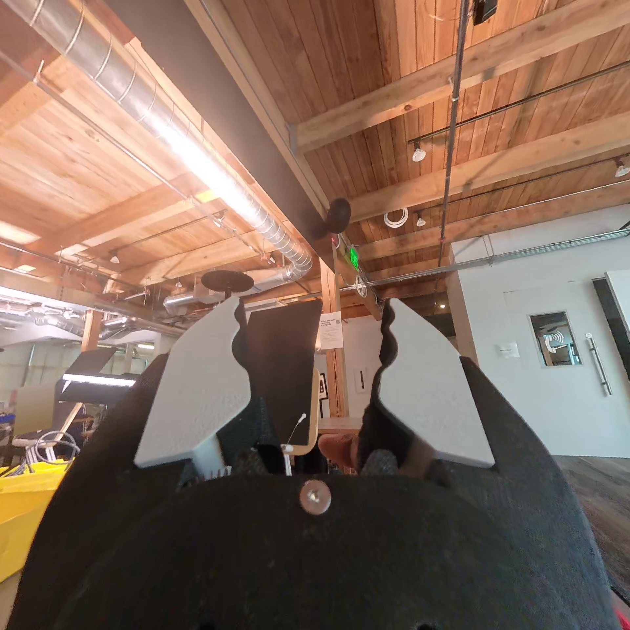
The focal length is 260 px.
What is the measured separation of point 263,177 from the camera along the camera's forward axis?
1861 millimetres

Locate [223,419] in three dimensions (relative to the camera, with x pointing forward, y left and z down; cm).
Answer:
(6.8, 2.3, 2.7)

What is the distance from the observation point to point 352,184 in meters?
3.296

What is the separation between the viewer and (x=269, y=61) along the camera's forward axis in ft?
6.662

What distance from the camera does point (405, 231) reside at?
4361 mm

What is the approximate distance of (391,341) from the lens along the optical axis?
0.319 feet

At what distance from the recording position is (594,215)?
4010 mm

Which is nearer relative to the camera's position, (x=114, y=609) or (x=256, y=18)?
(x=114, y=609)

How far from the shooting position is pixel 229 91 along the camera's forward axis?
1.629m

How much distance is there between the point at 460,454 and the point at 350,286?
14.824ft

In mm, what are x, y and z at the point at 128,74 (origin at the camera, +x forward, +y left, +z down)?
(1423, 1004, -1296)

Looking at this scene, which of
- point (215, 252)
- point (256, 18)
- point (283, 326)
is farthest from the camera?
point (215, 252)

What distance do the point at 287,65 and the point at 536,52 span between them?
1769mm

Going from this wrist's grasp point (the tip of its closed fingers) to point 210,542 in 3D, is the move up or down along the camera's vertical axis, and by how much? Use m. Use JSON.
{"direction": "down", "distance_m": 0.046}

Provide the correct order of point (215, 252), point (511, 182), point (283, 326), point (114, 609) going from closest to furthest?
1. point (114, 609)
2. point (283, 326)
3. point (511, 182)
4. point (215, 252)

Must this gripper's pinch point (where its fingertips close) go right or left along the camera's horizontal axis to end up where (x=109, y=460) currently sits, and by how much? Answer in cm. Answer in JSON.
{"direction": "left", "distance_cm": 4.6}

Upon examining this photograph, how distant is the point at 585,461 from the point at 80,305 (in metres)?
7.723

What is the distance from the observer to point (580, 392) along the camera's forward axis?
3.651 meters

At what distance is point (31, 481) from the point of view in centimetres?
80.8

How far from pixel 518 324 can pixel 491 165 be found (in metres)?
2.467

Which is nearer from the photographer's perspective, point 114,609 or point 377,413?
point 114,609

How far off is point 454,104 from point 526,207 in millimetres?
2783

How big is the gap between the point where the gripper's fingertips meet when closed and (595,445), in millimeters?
5266

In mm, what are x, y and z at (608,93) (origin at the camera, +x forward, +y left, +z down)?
(2397, -2662, -2010)

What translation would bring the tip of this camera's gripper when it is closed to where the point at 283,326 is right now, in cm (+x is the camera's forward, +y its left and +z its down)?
(73.0, 10.6, 4.8)

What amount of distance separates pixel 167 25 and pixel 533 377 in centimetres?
524.1

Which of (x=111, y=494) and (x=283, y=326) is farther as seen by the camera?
(x=283, y=326)
